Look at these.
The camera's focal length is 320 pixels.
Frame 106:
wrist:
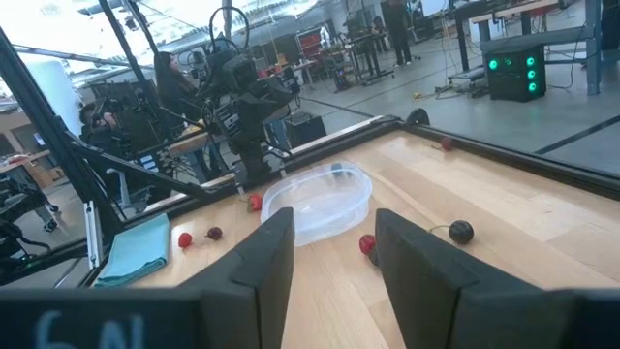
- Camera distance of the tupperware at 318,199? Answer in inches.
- about 21.1 in
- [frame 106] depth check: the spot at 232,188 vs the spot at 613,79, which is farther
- the spot at 613,79
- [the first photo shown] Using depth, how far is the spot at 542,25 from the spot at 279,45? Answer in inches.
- about 126.3 in
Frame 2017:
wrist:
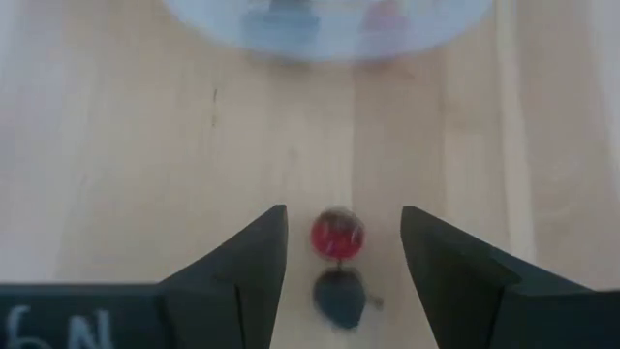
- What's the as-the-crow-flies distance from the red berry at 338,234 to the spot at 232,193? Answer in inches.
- about 2.3 in
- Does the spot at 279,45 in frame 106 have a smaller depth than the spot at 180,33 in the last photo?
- no
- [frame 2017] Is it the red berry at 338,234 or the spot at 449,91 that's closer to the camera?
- the red berry at 338,234
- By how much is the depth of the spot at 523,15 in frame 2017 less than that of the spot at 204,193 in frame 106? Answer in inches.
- 21.7 in
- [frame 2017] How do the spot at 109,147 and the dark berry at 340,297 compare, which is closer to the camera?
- the dark berry at 340,297
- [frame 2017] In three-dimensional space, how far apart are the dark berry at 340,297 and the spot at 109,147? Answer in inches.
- about 5.4 in
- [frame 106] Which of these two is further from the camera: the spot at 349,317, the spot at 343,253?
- the spot at 343,253
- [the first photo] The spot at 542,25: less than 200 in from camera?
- yes
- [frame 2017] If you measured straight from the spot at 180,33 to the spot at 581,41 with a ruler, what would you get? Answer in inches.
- about 9.1 in
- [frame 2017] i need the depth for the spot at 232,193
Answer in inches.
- about 6.3 in
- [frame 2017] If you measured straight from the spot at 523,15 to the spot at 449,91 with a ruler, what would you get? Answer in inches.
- about 2.7 in
